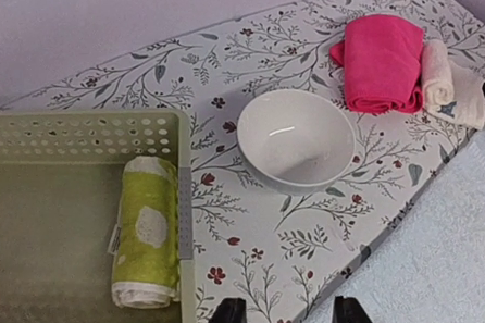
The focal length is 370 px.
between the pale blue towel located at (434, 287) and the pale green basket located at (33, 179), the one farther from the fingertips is the pale green basket.
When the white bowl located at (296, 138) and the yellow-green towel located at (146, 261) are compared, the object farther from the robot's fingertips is the white bowl.
